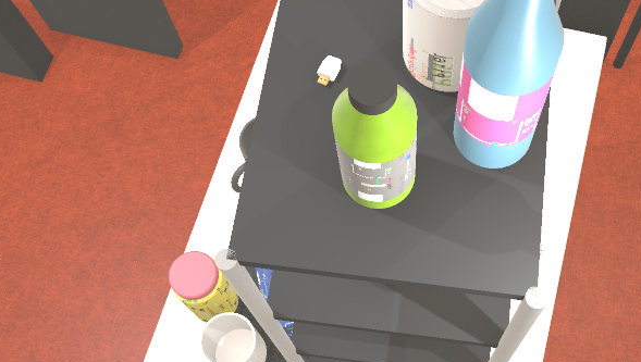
The distance between the lens and point [554, 239] is 116.1 cm.
The camera sees the plug near [329, 70] at a depth of 65.4 cm.
The range from the camera to the can near [445, 1] is 54.8 cm.
The mug near [233, 347] has a depth from the camera of 114.0 cm.
In the depth comparison of point [245, 151] and point [429, 237], the closer one is point [429, 237].
The distance between the camera and the bottle near [376, 136] comes out to 51.4 cm.
